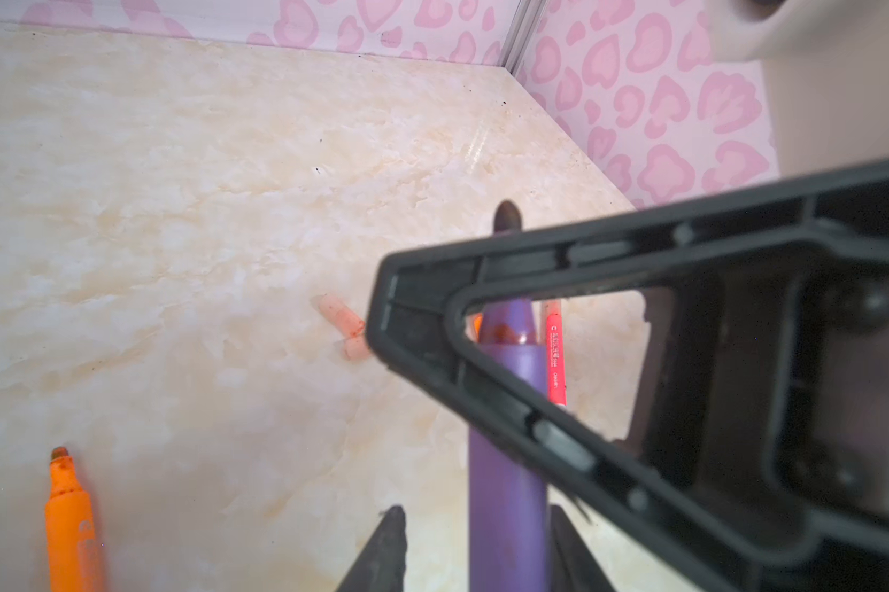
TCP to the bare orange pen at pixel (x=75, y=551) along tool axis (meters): 0.044
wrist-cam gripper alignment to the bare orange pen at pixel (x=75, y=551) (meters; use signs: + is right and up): [-0.182, -0.075]
